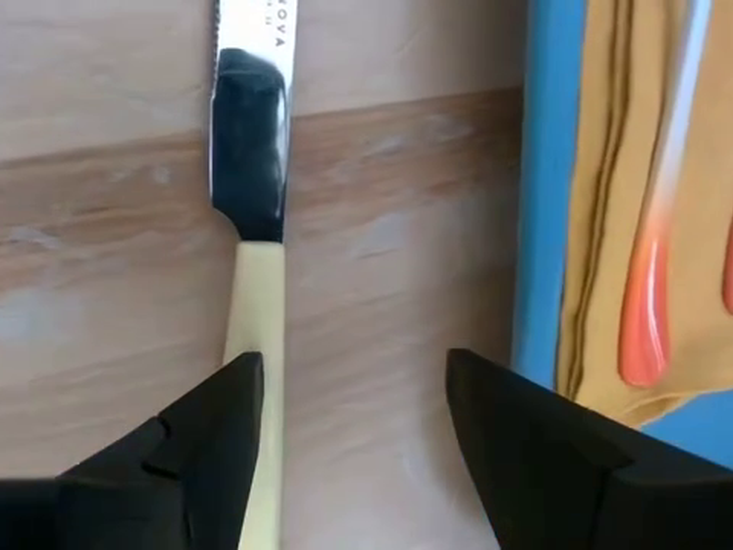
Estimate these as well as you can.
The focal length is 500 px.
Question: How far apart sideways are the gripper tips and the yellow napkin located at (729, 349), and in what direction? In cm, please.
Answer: right by 12.9 cm

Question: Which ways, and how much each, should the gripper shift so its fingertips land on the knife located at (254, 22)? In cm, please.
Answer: left by 2.0 cm, then up by 7.0 cm, then forward by 0.9 cm

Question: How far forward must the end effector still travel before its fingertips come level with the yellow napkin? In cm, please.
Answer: about 4.6 cm

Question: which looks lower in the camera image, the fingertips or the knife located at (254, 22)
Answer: the fingertips

